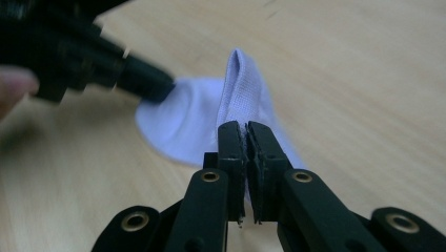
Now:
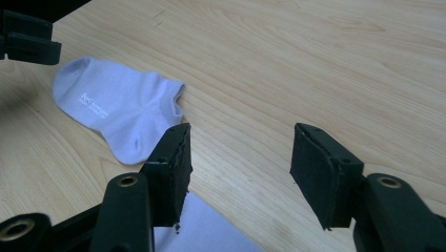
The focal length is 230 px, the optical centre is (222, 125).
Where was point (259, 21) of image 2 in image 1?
[415, 31]
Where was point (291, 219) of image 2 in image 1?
out of view
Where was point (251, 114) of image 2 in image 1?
[440, 170]
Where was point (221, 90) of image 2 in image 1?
[379, 123]
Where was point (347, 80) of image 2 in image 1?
out of view
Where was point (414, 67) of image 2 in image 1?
out of view
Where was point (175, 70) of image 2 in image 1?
[304, 82]
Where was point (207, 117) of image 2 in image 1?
[366, 159]
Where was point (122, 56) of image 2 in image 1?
[228, 50]
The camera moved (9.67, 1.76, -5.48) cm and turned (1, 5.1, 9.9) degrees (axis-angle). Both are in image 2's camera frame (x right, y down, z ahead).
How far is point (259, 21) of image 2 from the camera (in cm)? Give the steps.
Match in image 1: (415, 31)
Lens distortion: small
Without the rotation = (415, 31) rotated by (-1, -5.1, -9.9) degrees = (364, 14)
Parallax in x = 364 - 259 = 105 px
Pixels from centre = 364 - 222 = 142 px
Depth = (focal length · move right - pixels from centre · move ahead) / parallax = (230 · 9.67 - 142 · (-5.48)) / 105 = (2224.1 - (-778.16)) / 105 = 3002.26 / 105 = 28.6 cm
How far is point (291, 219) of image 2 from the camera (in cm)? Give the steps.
Match in image 1: out of view, so can't triangulate
Depth by eye ≈ 15.3 cm
